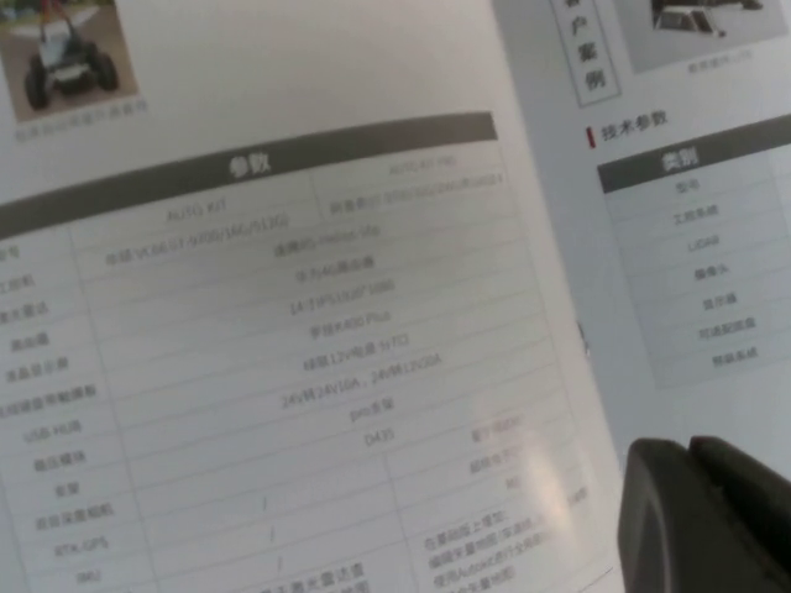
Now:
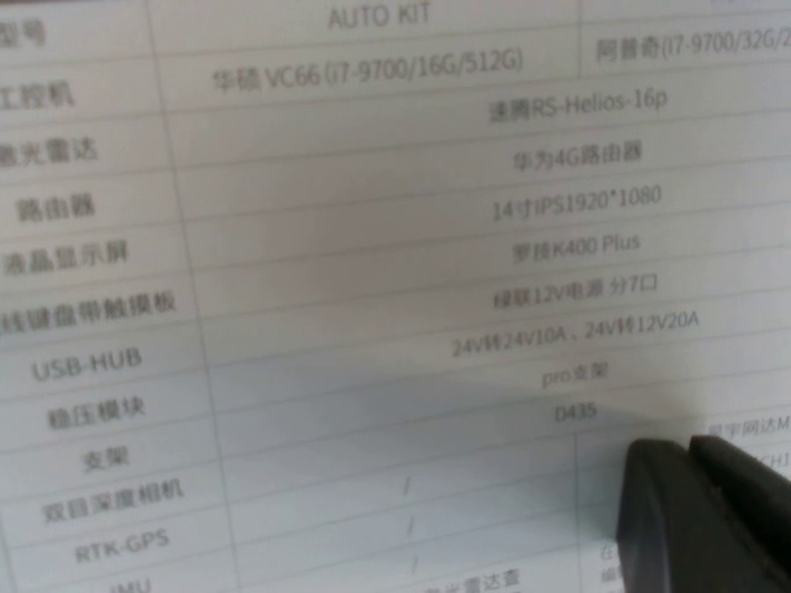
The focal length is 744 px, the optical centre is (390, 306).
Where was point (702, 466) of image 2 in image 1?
on the gripper
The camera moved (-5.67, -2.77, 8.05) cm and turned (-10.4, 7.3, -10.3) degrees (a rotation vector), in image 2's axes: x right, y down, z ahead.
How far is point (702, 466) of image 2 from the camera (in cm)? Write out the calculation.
Match in image 1: it moves with the camera, so can't triangulate
Depth ≈ 10.2 cm
